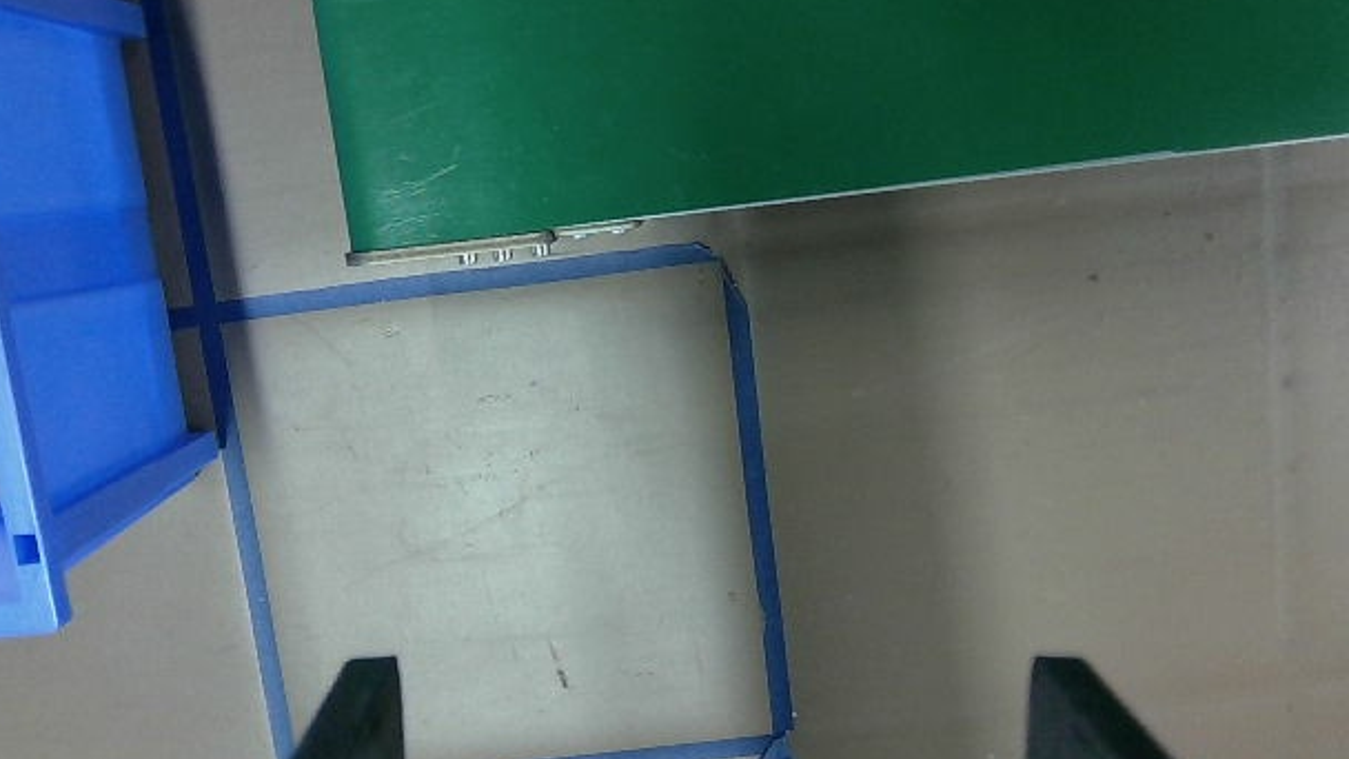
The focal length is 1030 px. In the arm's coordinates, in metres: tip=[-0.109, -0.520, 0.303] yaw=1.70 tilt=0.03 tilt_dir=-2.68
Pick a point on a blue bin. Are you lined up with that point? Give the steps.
Blue bin: pixel (85, 442)
Spot straight below the gripper: (684, 375)
Offset right in the image ≈ -0.227 m
Offset up in the image ≈ -0.007 m
Image right, in the arm's axes = (cos(yaw), sin(yaw)) = (cos(1.70), sin(1.70)) = (-0.129, 0.992)
Image up, in the arm's axes = (-sin(yaw), cos(yaw)) = (-0.992, -0.129)
Move = offset right · image right + offset up · image up = -0.227 · (-0.129, 0.992) + (-0.007) · (-0.992, -0.129) = (0.036, -0.224) m
Target = tip + move = (-0.109, -0.520) + (0.036, -0.224) = (-0.073, -0.744) m
Distance to move = √(0.036² + (-0.224)²) = 0.227 m
Lined up (within 0.02 m)? 0.227 ≥ 0.02, so no
